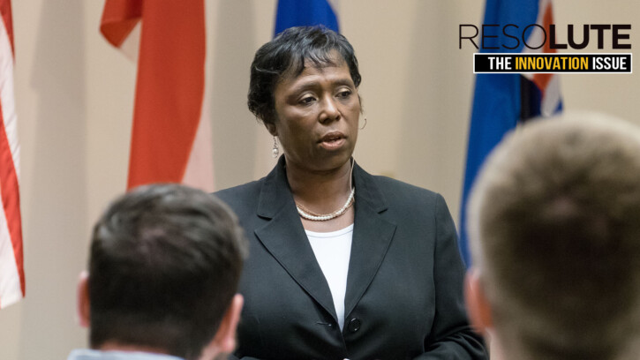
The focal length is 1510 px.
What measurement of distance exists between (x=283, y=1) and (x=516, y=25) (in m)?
1.01

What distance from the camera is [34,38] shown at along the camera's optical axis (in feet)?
21.6

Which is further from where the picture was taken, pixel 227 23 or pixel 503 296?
pixel 227 23

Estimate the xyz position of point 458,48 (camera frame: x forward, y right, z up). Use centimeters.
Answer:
(709, 65, 62)

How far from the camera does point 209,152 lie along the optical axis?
612 centimetres

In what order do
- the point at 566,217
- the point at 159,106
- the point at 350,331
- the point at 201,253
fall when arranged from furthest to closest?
1. the point at 159,106
2. the point at 350,331
3. the point at 201,253
4. the point at 566,217

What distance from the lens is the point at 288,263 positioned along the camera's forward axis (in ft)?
13.3

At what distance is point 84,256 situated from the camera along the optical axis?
6789 mm

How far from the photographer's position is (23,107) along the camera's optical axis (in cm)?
653

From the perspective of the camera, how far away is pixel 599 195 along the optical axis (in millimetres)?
1671

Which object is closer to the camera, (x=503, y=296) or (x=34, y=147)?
(x=503, y=296)

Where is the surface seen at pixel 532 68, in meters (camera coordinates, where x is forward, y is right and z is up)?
(6.43, 0.91, 0.48)

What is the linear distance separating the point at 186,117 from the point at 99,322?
13.5 ft

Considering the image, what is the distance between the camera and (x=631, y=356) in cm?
173

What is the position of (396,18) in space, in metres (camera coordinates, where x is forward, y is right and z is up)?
(7.11, 0.36, 0.76)

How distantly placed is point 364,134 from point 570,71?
100 cm

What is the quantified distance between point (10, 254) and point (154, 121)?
2.59 feet

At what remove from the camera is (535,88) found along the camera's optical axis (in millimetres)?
6477

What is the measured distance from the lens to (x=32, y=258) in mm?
6582

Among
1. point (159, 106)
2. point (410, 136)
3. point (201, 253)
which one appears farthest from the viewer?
point (410, 136)

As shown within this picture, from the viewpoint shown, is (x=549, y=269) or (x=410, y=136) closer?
(x=549, y=269)

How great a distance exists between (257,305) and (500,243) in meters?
2.19

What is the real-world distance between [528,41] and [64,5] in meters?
2.05
